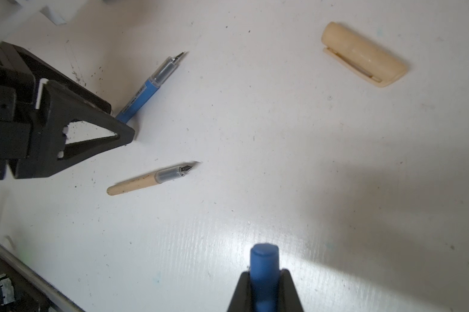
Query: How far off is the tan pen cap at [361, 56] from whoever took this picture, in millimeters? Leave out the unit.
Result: 131
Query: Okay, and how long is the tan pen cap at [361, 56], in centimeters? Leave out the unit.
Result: 5.6
